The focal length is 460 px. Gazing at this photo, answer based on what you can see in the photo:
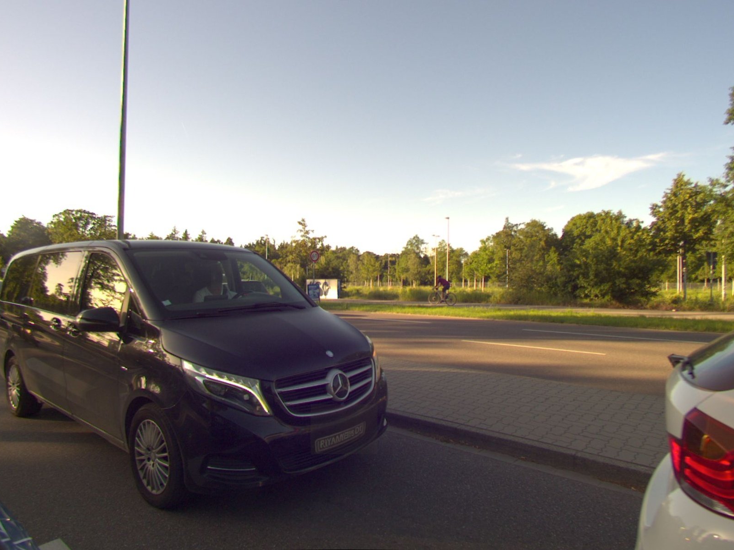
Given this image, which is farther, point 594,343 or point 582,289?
point 582,289

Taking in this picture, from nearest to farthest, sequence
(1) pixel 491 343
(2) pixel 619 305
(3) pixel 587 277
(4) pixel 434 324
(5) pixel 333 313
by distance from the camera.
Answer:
(5) pixel 333 313 → (1) pixel 491 343 → (4) pixel 434 324 → (2) pixel 619 305 → (3) pixel 587 277

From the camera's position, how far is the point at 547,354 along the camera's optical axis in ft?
29.1

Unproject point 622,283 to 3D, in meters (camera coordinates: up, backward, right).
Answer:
(-0.40, -22.31, 12.13)

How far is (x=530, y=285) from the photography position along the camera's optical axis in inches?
1037

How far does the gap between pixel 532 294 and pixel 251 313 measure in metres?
24.5

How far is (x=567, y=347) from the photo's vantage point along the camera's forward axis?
31.4 ft

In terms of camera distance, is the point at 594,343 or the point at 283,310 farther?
the point at 594,343

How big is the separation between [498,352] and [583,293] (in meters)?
17.0

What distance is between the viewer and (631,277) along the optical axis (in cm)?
2344

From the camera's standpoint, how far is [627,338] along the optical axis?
11335mm

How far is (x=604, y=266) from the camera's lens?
2261cm

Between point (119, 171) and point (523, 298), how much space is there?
21.1 meters

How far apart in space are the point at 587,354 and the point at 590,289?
1655 cm

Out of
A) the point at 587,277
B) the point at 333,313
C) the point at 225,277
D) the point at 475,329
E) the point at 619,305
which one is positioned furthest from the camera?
the point at 587,277

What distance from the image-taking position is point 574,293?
993 inches

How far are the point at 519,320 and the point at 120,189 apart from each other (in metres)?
13.7

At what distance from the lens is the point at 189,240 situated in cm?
415

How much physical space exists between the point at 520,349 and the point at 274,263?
21.1ft

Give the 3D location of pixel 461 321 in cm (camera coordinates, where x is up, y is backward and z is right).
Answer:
(-162, -1630, 331)

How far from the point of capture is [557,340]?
35.7 feet

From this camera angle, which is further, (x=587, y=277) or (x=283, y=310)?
(x=587, y=277)

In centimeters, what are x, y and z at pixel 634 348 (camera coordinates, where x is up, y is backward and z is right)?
(-147, -963, 546)
